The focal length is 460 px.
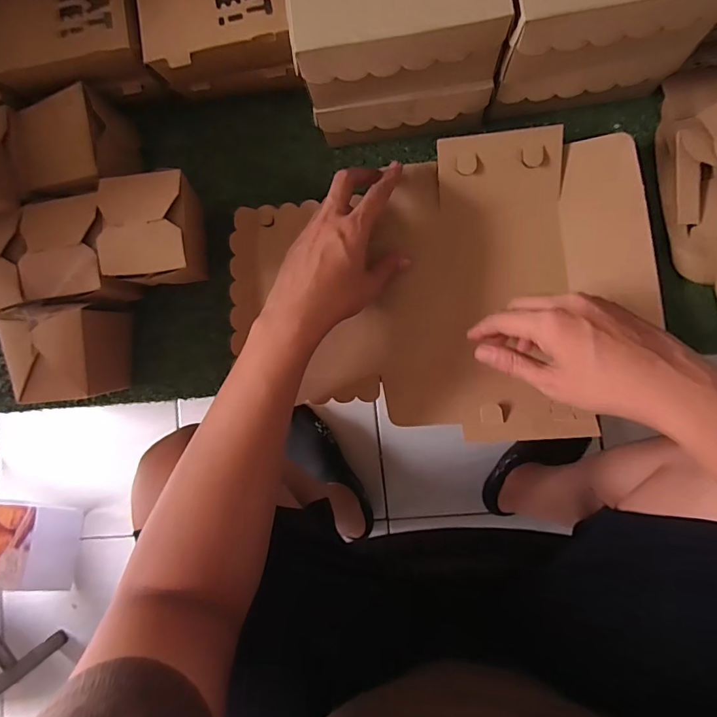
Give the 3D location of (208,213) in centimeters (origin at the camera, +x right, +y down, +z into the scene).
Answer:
(-17.2, -16.6, 51.3)

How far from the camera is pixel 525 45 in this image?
0.348m

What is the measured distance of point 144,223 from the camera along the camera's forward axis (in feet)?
1.350

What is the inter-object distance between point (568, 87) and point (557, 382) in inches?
10.96

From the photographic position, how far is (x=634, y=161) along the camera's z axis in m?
0.435

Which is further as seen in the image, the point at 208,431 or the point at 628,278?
the point at 628,278

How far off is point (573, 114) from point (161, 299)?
485mm

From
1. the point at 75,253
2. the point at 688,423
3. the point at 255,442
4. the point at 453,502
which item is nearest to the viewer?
the point at 688,423

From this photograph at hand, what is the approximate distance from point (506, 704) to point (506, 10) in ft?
1.669

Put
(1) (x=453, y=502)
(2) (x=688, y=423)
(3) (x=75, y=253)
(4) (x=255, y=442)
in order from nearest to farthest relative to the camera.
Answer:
(2) (x=688, y=423) < (4) (x=255, y=442) < (3) (x=75, y=253) < (1) (x=453, y=502)

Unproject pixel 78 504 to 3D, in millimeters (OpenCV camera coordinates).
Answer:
(-580, 301, 962)

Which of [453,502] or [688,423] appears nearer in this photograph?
[688,423]

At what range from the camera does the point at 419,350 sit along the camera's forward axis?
1.558ft

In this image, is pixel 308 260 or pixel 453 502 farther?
pixel 453 502

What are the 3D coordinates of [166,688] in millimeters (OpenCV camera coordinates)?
(-118, 201, 291)

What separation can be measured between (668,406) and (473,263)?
0.224 metres

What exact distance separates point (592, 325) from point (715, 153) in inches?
10.54

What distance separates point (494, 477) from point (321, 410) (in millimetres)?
337

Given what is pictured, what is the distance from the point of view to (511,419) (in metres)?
0.446

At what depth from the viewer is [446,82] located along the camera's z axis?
0.396 meters

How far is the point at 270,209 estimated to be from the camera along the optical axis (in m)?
0.487

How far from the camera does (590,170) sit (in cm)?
45.1

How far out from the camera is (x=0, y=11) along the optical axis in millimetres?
409
